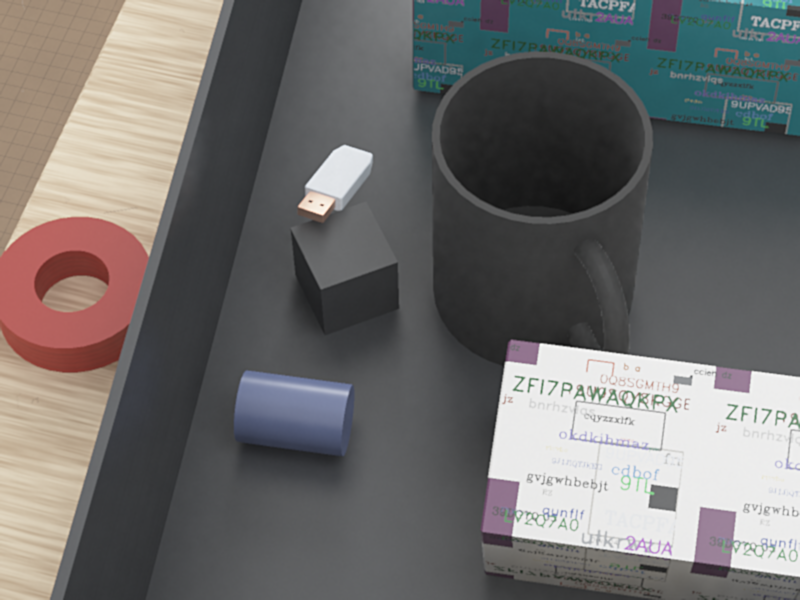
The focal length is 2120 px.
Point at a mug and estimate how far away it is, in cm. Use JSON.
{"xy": [538, 166], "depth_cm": 90.9}
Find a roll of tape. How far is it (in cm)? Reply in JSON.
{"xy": [58, 262], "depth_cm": 91.2}
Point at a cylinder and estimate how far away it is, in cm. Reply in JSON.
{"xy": [294, 413], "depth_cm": 84.7}
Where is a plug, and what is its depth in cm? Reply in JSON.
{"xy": [335, 183], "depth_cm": 89.7}
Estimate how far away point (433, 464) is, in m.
0.864
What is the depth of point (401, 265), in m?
0.920
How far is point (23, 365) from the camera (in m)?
0.898
